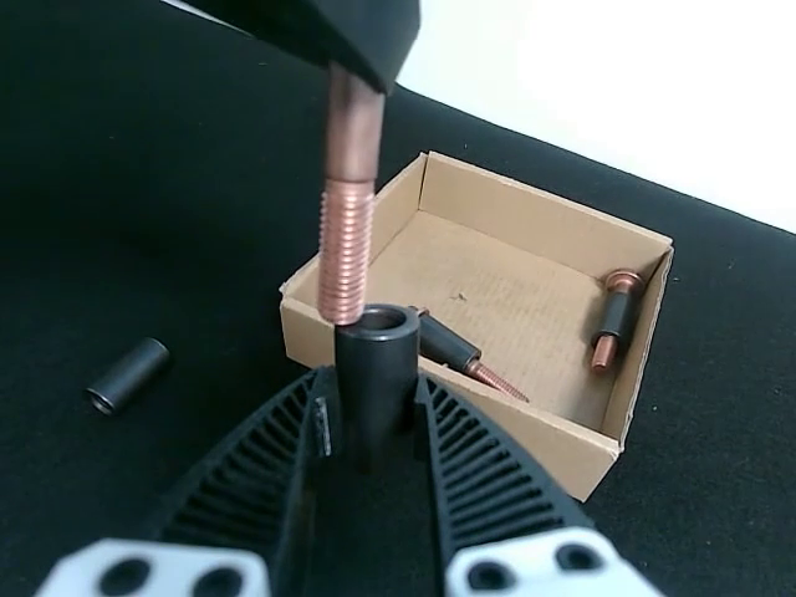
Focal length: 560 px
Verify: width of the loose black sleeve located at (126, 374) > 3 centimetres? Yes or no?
no
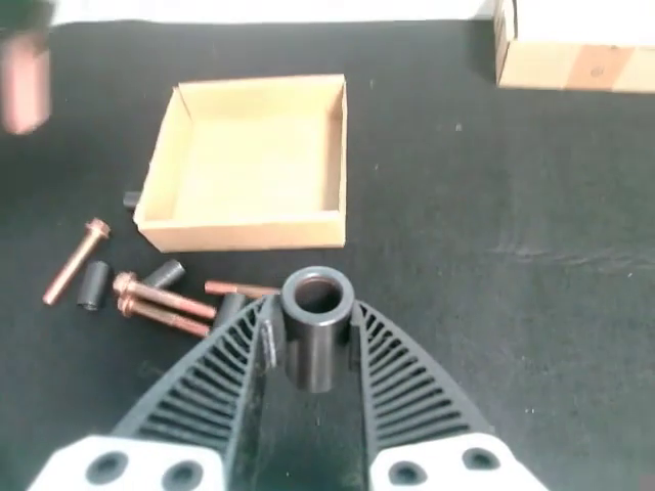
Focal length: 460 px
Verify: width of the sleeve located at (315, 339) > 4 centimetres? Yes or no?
no
